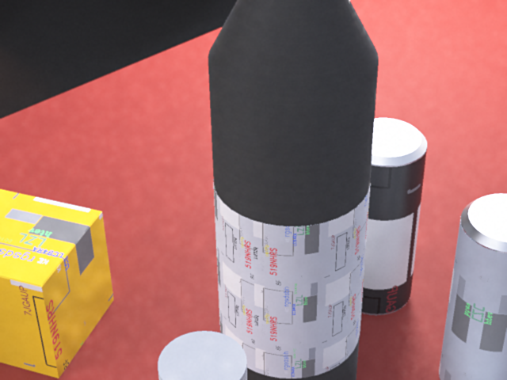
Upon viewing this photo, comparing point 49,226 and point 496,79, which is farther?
point 496,79

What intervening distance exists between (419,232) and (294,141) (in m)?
0.300

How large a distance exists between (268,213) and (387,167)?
12.1 centimetres

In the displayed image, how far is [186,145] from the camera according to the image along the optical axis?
2.804 feet

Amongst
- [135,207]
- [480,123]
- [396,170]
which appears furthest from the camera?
[480,123]

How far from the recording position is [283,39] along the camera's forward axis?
45.8 cm

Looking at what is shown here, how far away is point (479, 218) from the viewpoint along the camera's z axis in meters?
0.545

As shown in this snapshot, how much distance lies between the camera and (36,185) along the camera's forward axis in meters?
0.808

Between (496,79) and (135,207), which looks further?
(496,79)

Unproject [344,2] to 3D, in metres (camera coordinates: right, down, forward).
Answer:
(0.045, -0.091, 0.471)

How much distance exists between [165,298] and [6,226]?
0.420 ft

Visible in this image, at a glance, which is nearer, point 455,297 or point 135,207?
point 455,297

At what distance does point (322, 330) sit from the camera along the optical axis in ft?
1.827

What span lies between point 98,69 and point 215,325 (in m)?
1.676

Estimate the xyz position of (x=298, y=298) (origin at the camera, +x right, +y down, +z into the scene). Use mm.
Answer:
(25, 60, 537)

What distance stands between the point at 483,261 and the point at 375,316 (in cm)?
15.2

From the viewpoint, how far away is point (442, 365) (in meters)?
0.611

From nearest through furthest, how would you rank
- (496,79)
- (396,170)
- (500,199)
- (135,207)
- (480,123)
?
(500,199) < (396,170) < (135,207) < (480,123) < (496,79)

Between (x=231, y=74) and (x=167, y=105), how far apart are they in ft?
1.455

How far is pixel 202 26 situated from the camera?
96.07 inches

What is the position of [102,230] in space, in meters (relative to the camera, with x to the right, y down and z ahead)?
(-0.102, 0.028, 0.651)

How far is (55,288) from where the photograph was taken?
0.601 metres

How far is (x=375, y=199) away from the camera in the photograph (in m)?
0.613
